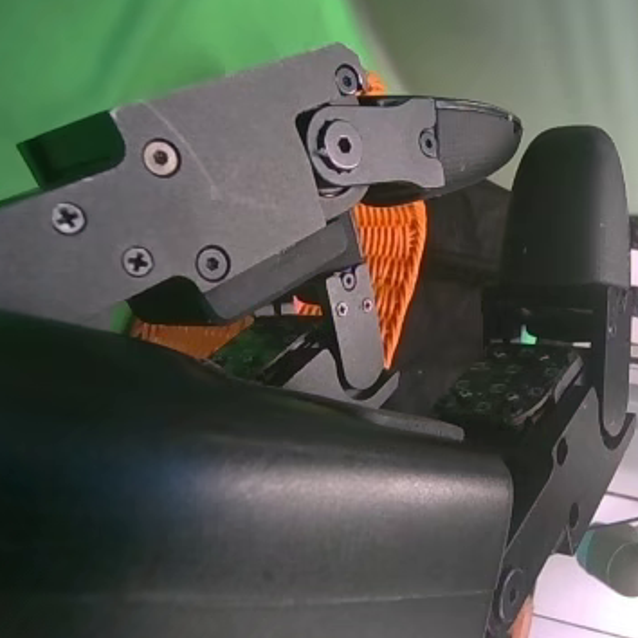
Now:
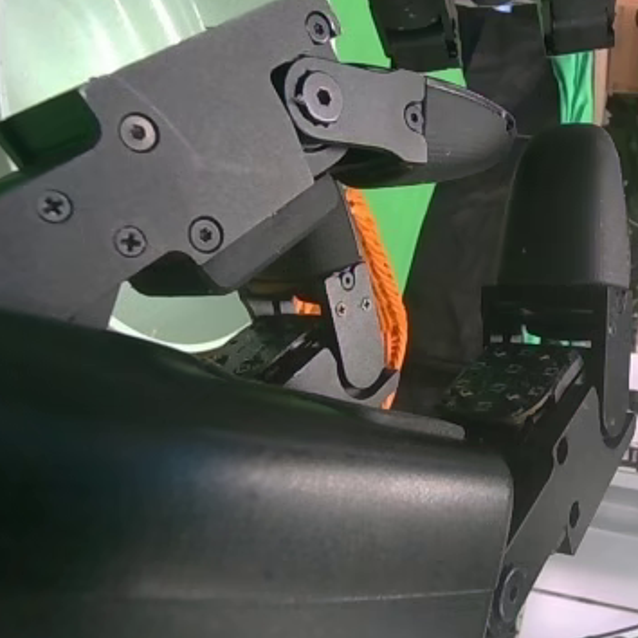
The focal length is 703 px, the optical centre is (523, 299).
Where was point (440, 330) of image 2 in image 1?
[456, 226]
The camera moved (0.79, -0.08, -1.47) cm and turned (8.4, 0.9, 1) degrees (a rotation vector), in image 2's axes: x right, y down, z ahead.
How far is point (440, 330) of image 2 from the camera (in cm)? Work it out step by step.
In image 1: (456, 226)
Lens distortion: small
With the camera's turn undone = (456, 226) rotated by (-8.4, -0.9, -1) degrees = (445, 331)
Parallax in x = 445 - 440 = 5 px, too small to triangulate
Depth: about 100.6 cm
